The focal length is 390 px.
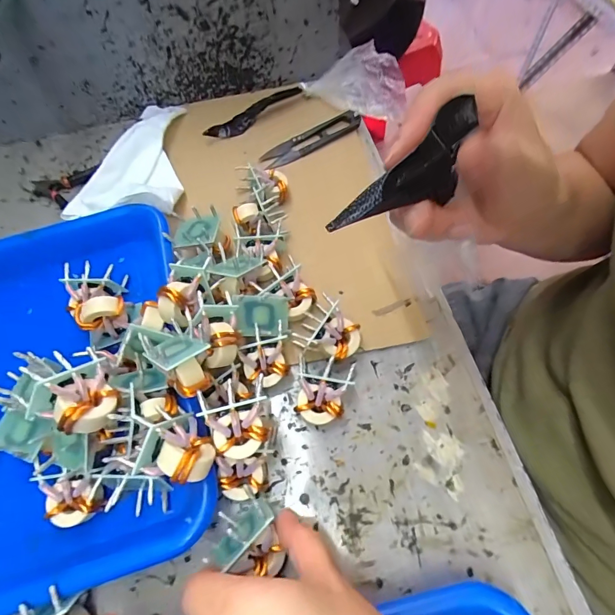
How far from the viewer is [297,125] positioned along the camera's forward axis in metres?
0.40

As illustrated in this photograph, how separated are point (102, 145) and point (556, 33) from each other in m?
1.36

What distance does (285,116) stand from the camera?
39.5cm

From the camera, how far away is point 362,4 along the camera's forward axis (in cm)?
61.6

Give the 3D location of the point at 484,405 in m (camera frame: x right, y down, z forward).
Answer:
(0.116, 0.064, 0.255)

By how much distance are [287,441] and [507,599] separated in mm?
138

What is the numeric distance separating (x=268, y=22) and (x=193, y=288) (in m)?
0.28

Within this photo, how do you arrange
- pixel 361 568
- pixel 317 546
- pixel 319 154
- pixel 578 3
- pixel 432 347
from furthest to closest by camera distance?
1. pixel 578 3
2. pixel 319 154
3. pixel 432 347
4. pixel 361 568
5. pixel 317 546

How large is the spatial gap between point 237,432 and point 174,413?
0.131 ft

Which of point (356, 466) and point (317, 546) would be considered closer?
point (317, 546)

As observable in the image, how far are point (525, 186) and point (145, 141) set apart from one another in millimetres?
321

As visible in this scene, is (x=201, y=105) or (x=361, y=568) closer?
(x=361, y=568)

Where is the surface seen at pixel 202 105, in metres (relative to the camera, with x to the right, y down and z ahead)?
(-0.110, -0.212, 0.406)

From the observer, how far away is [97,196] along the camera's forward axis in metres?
0.33

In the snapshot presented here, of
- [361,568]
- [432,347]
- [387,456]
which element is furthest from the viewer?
[432,347]

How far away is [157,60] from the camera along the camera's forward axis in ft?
1.19

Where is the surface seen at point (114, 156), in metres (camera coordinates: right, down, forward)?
(-0.175, -0.137, 0.351)

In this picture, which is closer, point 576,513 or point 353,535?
point 353,535

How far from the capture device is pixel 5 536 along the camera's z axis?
0.23 meters

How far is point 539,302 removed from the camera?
36.7 centimetres

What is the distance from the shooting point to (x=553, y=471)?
0.976ft

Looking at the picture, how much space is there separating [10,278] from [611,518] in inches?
19.10

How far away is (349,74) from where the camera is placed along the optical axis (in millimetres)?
375
